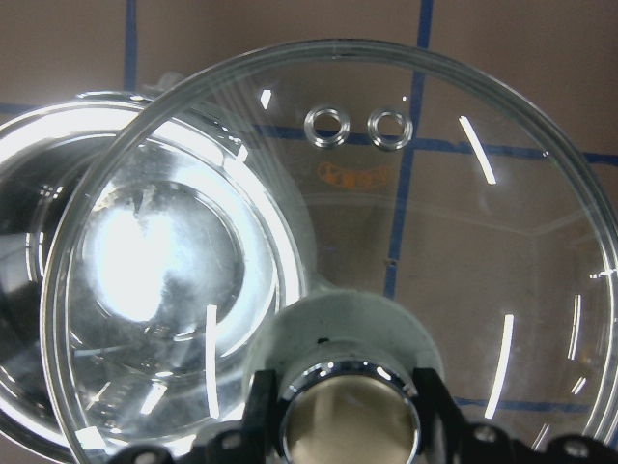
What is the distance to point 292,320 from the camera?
15.1 cm

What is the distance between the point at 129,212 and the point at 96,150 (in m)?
0.05

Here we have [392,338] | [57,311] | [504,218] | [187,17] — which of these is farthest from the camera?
[504,218]

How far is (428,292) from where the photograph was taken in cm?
41.1

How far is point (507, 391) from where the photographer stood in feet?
1.41

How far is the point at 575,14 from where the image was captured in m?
0.37

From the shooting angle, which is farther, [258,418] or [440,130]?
[440,130]

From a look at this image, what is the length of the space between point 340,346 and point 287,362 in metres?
0.02

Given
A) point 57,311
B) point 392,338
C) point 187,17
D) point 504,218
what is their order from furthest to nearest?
1. point 504,218
2. point 187,17
3. point 57,311
4. point 392,338

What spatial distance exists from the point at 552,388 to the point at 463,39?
331 mm

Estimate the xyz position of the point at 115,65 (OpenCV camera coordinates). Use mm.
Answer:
(-164, -140, 377)

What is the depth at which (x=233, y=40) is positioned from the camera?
372 millimetres

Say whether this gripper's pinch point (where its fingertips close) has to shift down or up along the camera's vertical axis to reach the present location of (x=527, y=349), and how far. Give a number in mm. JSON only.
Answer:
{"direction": "down", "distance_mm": 52}

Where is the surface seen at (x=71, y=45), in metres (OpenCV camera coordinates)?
(-0.200, -0.156, 0.374)

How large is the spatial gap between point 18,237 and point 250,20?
0.799 feet

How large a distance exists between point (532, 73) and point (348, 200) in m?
0.19

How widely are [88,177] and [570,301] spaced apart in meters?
0.41

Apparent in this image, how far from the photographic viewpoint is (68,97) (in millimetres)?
382

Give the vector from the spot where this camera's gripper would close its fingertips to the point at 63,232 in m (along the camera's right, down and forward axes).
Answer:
(-0.111, -0.057, 0.020)

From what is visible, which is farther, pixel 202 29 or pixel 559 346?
pixel 559 346

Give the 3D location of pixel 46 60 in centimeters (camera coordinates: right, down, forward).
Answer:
(-22.3, -14.5, 37.6)

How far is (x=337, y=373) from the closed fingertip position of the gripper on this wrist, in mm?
36

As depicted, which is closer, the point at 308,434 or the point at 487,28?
the point at 308,434

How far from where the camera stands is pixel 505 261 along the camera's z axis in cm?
40.5

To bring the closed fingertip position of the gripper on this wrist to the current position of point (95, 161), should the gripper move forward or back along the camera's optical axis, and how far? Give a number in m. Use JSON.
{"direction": "forward", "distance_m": 0.020}

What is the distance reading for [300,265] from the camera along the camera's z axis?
0.28 m

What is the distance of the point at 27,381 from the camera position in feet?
1.01
